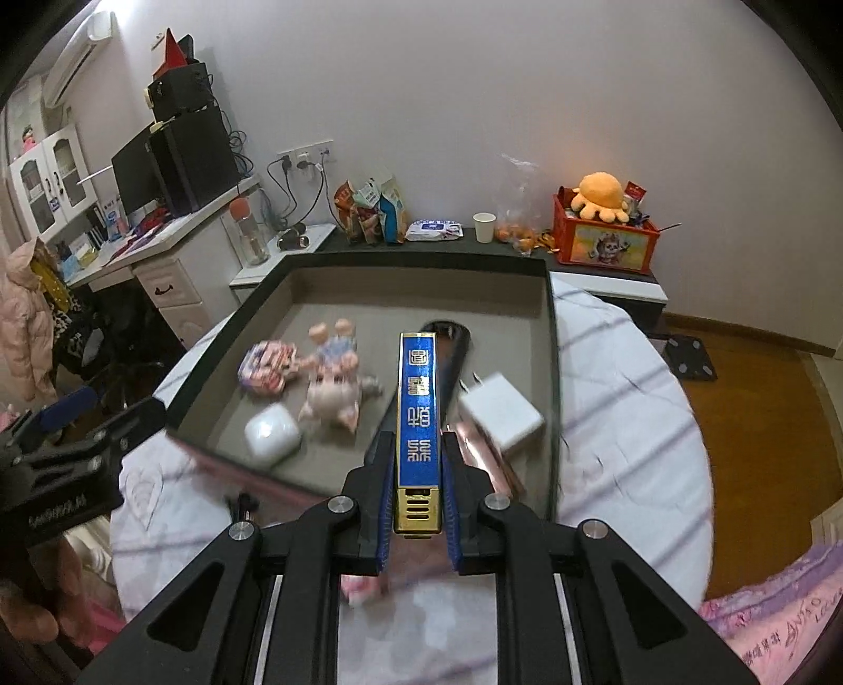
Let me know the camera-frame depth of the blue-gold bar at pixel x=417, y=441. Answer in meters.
0.106 m

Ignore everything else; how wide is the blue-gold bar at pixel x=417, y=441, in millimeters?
14 mm

